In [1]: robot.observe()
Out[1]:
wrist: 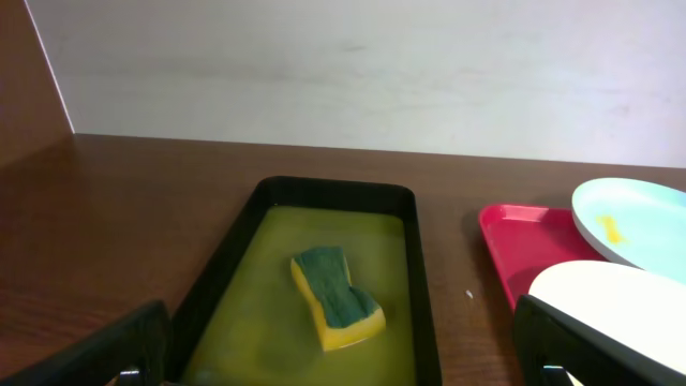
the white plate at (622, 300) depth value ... 0.326m
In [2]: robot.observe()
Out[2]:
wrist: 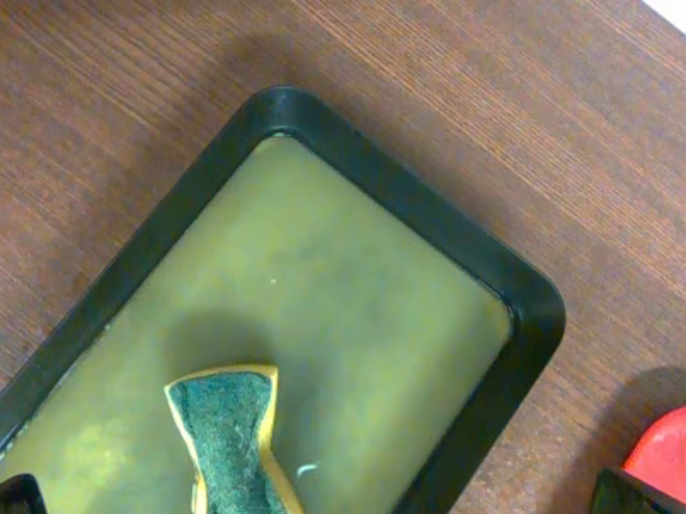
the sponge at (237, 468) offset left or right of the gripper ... 0.038m to the left
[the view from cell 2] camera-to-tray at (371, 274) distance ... 0.299m
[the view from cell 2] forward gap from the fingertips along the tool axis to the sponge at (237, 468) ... 0.122m
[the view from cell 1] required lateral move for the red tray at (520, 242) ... right
